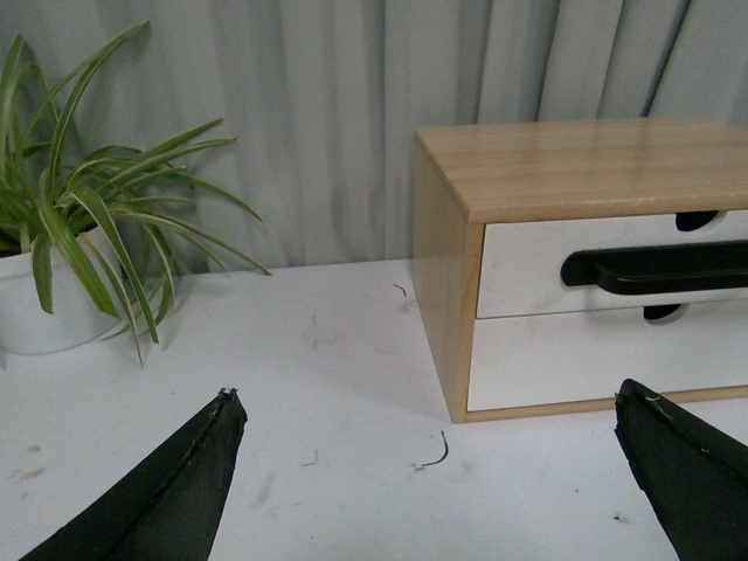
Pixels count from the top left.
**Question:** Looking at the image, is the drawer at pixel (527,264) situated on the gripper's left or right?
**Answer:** right

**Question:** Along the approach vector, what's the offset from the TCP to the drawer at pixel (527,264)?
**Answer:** 9.2 inches

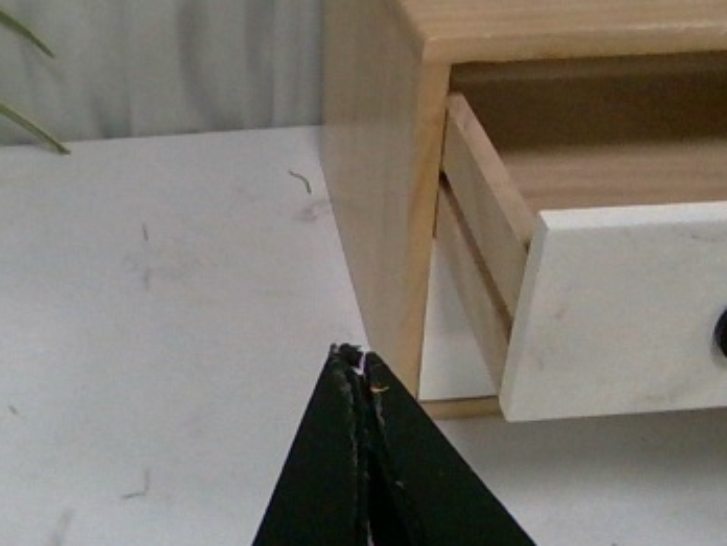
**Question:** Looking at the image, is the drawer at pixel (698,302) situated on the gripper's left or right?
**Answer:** right

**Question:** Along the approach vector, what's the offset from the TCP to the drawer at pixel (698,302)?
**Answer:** 5.0 inches

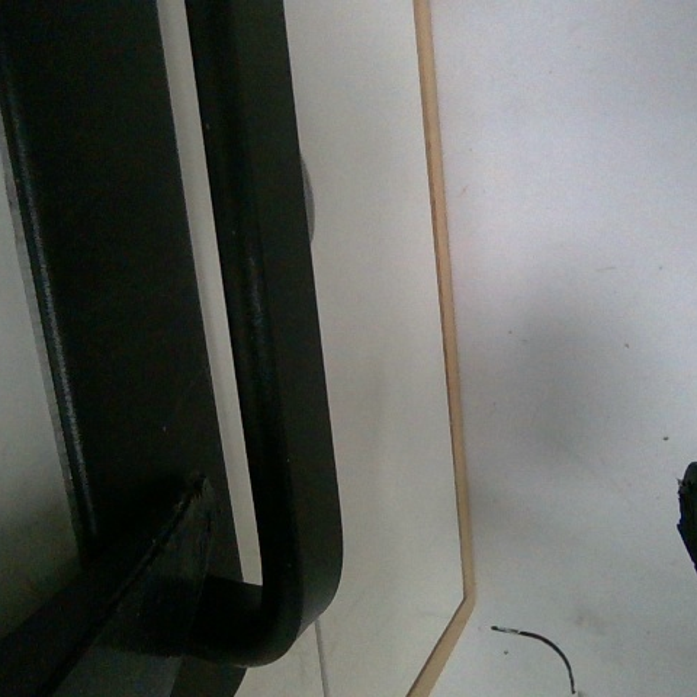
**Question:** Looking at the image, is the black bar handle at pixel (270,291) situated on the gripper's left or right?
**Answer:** left

